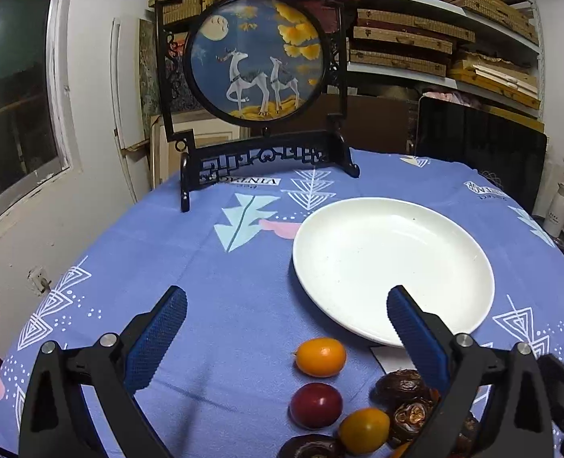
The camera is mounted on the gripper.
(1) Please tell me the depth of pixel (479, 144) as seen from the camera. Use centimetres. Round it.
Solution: The depth is 92 centimetres.
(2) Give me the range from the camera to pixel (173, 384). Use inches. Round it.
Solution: I'd say 7 inches.
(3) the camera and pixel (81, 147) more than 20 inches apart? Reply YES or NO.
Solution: YES
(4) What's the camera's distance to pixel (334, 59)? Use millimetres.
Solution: About 444 millimetres from the camera.
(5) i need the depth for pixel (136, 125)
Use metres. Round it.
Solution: It's roughly 1.20 metres from the lens.
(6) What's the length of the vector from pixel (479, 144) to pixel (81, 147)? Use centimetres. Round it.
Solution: About 202 centimetres.
